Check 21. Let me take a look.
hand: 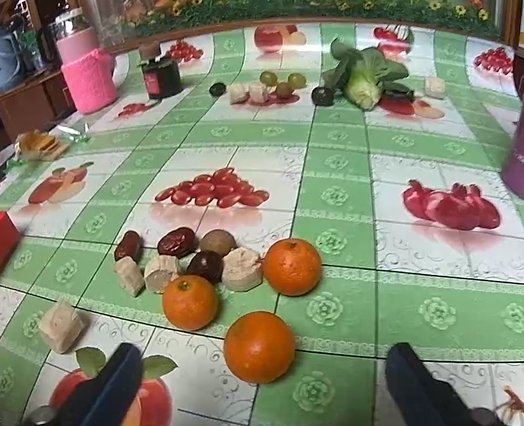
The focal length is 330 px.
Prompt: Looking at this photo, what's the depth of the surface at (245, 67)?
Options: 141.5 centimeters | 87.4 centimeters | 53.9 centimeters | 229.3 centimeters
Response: 53.9 centimeters

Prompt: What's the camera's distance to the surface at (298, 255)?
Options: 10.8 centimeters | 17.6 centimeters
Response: 17.6 centimeters

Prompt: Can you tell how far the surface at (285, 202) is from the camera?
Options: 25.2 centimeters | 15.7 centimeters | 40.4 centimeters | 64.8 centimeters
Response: 25.2 centimeters

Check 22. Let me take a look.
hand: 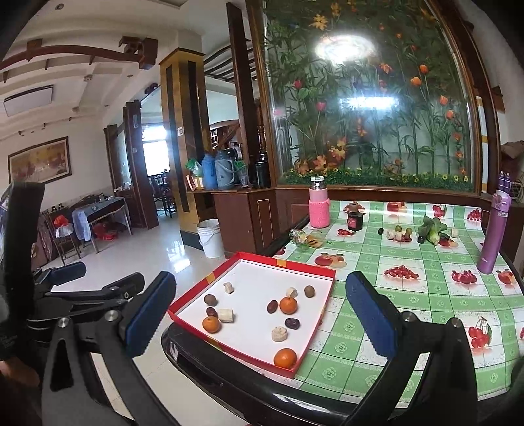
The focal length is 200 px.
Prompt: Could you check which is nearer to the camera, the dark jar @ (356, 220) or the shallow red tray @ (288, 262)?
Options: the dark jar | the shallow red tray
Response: the shallow red tray

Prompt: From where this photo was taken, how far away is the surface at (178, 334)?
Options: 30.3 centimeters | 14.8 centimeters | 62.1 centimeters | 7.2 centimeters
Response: 30.3 centimeters

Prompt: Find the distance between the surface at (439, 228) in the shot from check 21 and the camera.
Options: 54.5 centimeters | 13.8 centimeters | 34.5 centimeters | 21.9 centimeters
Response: 21.9 centimeters

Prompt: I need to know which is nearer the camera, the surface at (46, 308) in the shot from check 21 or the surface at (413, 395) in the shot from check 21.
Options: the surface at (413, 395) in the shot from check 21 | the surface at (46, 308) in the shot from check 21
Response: the surface at (413, 395) in the shot from check 21

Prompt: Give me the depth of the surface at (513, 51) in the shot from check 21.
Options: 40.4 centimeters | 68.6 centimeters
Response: 40.4 centimeters

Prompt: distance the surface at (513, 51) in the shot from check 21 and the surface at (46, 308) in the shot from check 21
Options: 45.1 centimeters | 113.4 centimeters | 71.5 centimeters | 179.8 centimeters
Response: 71.5 centimeters

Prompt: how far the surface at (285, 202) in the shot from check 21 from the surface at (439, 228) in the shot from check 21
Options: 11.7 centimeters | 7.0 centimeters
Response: 11.7 centimeters

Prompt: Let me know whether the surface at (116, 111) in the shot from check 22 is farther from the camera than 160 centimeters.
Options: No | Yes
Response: Yes

